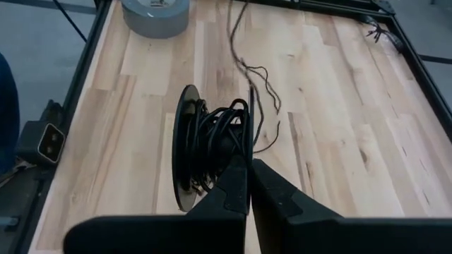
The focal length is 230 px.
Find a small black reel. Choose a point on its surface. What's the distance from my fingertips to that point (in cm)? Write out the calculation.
Where the fingertips would meet: at (249, 166), depth ≈ 10.9 cm
Small black reel: at (212, 138), depth ≈ 12.3 cm
Forward = object depth − fingertip depth = 12.3 − 10.9 = 1.4 cm
Right of the fingertips ≈ -1.8 cm
Down from the fingertips ≈ -1.3 cm
Distance = √(forward² + right² + down²) = √(1.4² + (-1.8)² + (-1.3)²) = 2.6 cm
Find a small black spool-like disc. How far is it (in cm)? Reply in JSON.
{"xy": [186, 193], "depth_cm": 12.1}
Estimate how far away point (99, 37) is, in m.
0.439
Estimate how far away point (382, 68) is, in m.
0.546
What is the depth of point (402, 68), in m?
0.561
